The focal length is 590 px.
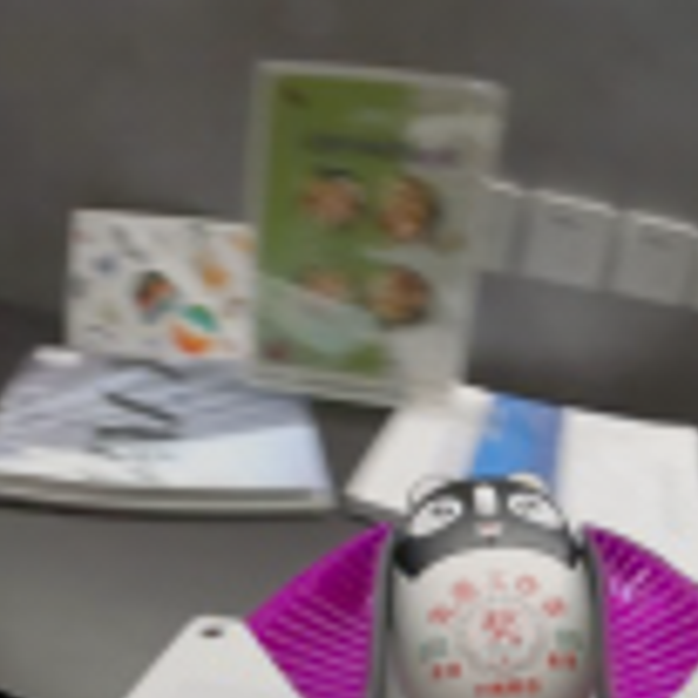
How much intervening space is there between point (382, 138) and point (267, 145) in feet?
0.35

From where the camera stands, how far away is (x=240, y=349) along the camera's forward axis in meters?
0.64

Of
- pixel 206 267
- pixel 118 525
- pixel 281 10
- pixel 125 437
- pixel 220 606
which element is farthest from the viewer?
pixel 206 267

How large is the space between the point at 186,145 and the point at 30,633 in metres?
0.50

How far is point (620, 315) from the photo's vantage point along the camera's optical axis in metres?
0.61

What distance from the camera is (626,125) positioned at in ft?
1.74

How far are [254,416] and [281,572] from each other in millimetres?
183

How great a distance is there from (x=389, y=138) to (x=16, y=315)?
52.4cm

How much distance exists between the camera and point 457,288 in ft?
1.78

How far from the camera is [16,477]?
405mm

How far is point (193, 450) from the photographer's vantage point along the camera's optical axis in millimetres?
490

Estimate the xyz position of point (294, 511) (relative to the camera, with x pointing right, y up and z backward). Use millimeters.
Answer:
(-46, -126, -451)

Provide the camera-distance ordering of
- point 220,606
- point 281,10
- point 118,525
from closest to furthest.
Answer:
point 220,606
point 118,525
point 281,10

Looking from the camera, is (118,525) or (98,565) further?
(118,525)

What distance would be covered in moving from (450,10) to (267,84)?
198 mm

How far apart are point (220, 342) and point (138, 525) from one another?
0.864ft

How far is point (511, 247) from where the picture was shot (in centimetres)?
59.6

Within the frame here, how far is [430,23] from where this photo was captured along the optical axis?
52.1cm

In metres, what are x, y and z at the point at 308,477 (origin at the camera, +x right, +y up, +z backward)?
(-0.036, -0.104, -0.476)

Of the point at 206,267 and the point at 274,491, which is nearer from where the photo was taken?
the point at 274,491

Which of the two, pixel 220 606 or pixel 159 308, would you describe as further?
pixel 159 308

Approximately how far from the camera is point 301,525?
44.4 cm

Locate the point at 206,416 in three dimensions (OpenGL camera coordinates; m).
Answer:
(-0.133, -0.063, -0.536)
